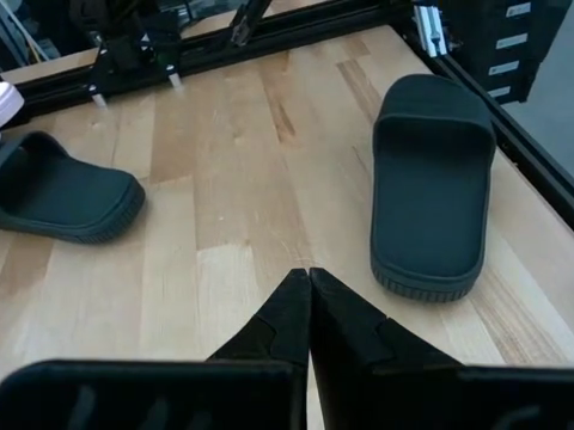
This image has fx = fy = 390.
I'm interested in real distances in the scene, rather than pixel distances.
distance from the point at <551, 40> to the point at <383, 255>	53 cm
depth of the point at <383, 255>	26 cm
the point at <551, 40> depth	57 cm
camera-to-point at <488, 356> distance	23 cm
